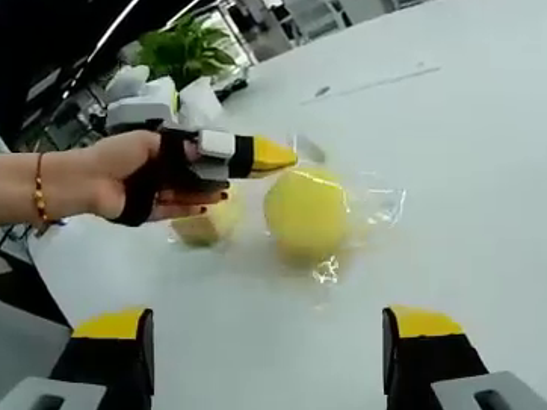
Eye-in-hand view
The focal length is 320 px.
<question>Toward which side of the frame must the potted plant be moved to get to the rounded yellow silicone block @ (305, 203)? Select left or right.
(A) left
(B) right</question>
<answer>B</answer>
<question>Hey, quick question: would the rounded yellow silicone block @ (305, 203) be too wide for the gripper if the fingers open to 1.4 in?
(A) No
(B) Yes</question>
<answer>B</answer>
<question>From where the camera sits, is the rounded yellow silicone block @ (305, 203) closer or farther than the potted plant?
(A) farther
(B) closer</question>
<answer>B</answer>
